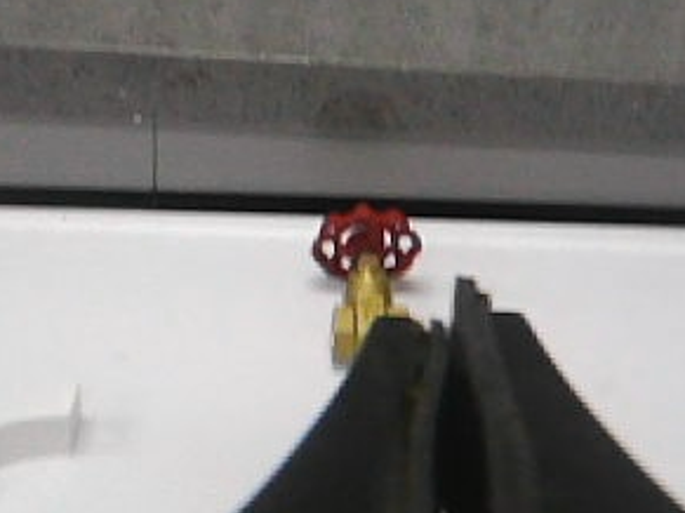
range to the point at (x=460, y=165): 61.7 centimetres
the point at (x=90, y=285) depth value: 56.4 centimetres
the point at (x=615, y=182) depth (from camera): 62.4 centimetres
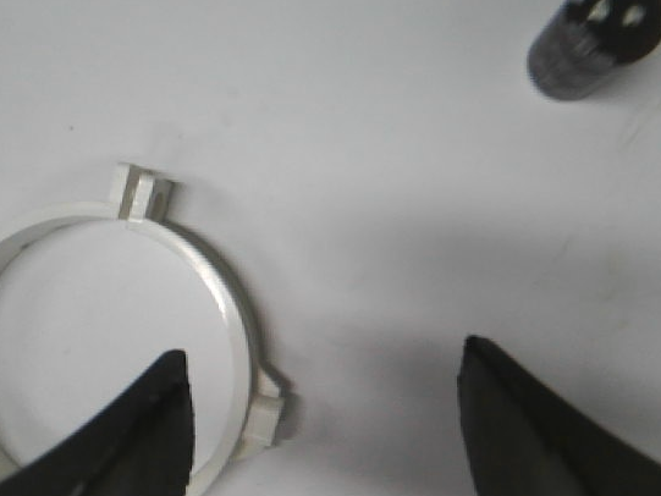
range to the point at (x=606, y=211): 22.8 centimetres
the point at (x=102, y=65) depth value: 24.0 centimetres
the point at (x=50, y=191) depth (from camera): 24.1 centimetres
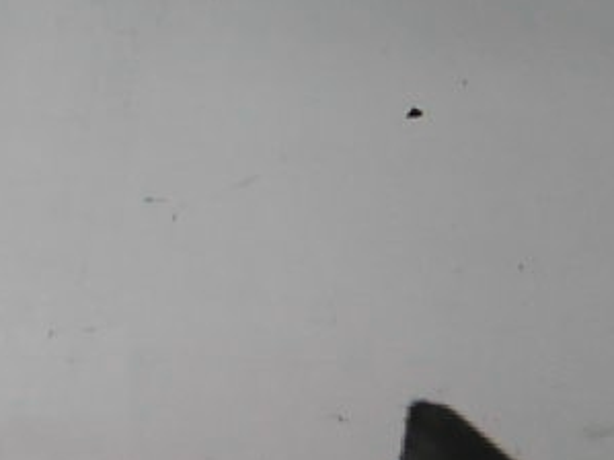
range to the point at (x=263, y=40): 36.4 centimetres
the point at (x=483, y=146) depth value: 36.2 centimetres
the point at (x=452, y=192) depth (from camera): 35.5 centimetres
